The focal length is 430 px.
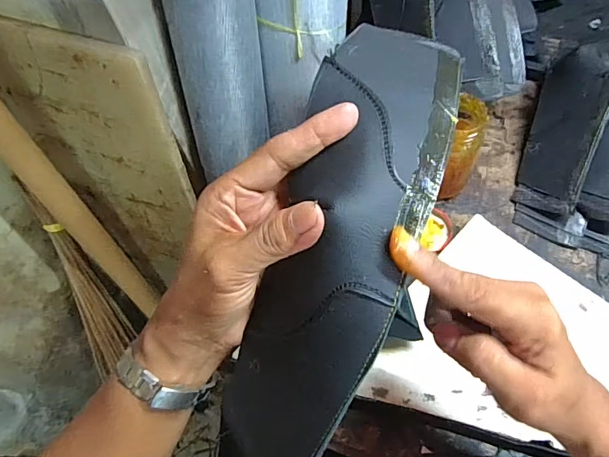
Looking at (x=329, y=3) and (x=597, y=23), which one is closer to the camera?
(x=329, y=3)

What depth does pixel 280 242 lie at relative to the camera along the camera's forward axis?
20.3 centimetres

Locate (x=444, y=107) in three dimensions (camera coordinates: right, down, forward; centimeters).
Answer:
(8.0, -6.8, 24.2)

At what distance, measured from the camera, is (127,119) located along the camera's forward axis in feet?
1.88

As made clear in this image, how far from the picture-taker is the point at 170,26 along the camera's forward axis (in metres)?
0.53

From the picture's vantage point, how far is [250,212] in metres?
0.23

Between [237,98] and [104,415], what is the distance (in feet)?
1.36

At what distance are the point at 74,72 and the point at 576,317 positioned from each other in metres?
0.62

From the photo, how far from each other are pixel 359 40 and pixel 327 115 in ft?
0.28

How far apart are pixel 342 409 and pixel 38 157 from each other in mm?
605

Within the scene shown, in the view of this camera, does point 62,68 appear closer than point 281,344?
No

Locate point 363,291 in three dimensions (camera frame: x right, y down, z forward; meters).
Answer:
(0.029, 0.031, 0.201)

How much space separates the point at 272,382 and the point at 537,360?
0.14 meters

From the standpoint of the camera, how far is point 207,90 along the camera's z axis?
21.88 inches

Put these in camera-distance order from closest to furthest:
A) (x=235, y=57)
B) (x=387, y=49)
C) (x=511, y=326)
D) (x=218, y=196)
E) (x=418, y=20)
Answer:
(x=511, y=326) < (x=218, y=196) < (x=387, y=49) < (x=418, y=20) < (x=235, y=57)

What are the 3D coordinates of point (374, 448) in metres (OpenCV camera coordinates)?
(0.062, 0.194, 0.357)

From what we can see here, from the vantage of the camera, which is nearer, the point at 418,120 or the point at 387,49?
the point at 418,120

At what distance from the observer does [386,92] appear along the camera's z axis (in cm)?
23.7

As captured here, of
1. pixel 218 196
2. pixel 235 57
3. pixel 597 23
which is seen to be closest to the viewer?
pixel 218 196

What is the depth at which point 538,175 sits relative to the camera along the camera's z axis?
462 millimetres

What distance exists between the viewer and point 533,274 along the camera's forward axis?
1.308 feet

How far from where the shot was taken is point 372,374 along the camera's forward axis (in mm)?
372

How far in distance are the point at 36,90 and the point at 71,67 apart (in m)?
0.11
